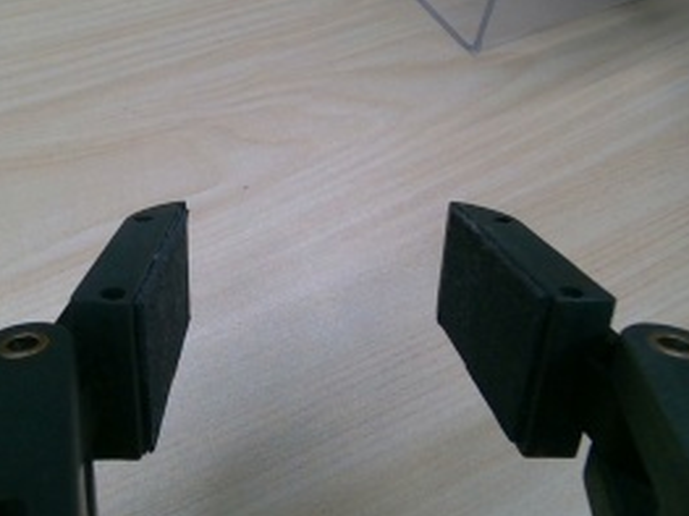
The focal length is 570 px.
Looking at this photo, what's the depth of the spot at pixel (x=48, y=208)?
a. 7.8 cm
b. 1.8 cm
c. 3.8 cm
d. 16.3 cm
d
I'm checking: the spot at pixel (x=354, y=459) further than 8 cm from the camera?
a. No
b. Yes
b
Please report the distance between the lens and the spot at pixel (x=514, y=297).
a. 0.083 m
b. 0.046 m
a
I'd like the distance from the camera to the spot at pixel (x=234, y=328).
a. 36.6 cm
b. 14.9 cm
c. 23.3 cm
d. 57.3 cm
b
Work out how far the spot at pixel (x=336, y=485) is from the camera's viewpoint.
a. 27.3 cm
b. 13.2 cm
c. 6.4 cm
b
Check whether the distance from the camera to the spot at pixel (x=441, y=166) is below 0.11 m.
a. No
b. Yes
a
